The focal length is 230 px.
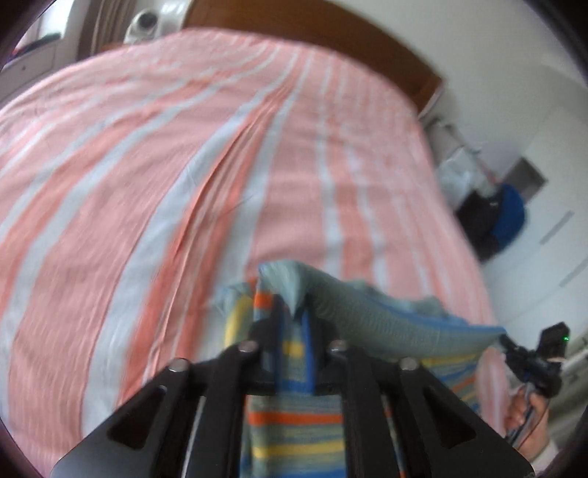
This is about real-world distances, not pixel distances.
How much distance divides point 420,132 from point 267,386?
1506 millimetres

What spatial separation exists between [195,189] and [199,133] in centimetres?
12.3

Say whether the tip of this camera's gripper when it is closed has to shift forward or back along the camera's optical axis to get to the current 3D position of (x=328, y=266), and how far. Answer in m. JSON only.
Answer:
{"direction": "forward", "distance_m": 0.102}

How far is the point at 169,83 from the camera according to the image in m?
0.343

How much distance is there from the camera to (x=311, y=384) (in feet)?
0.218

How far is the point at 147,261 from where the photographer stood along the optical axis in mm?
149

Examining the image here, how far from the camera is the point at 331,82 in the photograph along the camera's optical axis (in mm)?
890

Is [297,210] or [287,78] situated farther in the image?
[287,78]

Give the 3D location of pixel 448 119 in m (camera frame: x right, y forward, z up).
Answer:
(1.246, 1.281, 1.013)

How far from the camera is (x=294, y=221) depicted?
0.248m

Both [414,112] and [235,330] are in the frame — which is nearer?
[235,330]

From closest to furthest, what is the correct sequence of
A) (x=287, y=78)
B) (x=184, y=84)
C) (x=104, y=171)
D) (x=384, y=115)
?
(x=104, y=171) < (x=184, y=84) < (x=287, y=78) < (x=384, y=115)

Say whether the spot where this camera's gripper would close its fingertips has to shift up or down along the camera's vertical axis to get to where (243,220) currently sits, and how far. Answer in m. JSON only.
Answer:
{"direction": "up", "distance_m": 0.061}

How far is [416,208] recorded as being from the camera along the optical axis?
46.7cm

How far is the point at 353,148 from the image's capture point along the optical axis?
503mm

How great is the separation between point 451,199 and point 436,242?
4.265 feet

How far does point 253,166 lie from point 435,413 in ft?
0.954

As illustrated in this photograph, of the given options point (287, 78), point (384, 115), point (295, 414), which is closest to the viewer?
point (295, 414)

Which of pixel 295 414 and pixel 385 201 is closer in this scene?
pixel 295 414

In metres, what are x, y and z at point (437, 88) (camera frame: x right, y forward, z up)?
(1.033, 1.062, 1.121)

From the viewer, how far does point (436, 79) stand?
1.029 meters

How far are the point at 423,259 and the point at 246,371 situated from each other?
369mm

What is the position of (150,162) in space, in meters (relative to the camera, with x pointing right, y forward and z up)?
(-0.155, 0.203, 0.093)

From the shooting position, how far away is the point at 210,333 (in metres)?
0.143

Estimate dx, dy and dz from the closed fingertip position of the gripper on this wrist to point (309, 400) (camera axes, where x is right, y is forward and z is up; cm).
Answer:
(1.3, 0.6, -7.5)

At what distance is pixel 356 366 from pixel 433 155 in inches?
68.25

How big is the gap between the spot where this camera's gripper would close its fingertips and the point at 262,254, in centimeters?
8.2
